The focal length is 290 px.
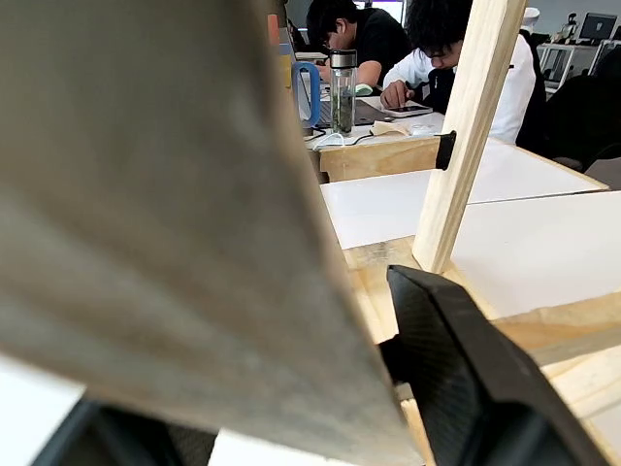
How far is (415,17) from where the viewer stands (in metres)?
0.764

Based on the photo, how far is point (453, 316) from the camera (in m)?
0.063

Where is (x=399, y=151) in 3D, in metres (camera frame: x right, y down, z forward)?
(0.064, -0.080, 0.230)

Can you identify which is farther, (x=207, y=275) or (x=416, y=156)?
(x=416, y=156)

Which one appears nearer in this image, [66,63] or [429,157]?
[66,63]

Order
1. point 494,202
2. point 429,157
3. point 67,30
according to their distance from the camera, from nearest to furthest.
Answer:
point 67,30 < point 429,157 < point 494,202

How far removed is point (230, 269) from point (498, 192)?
533 millimetres

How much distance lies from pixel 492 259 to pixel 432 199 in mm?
138

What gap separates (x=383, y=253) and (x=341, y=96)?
538 mm

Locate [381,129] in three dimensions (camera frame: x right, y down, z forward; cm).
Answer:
(17.0, -32.8, 77.0)

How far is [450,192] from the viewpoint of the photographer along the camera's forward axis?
0.770 ft

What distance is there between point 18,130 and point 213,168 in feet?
0.104

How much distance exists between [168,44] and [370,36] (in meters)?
1.539

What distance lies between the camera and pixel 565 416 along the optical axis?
43mm

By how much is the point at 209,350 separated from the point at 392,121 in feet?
3.082

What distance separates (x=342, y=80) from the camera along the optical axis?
0.702m

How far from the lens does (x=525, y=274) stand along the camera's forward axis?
319 mm

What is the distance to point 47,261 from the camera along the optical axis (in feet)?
0.165

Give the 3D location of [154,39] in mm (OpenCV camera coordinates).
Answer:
(-29, -39, 53)

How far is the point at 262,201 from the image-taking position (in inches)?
2.39

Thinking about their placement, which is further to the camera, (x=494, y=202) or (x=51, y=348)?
(x=494, y=202)

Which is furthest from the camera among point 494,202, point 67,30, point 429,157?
point 494,202

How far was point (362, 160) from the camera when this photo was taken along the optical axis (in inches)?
9.05
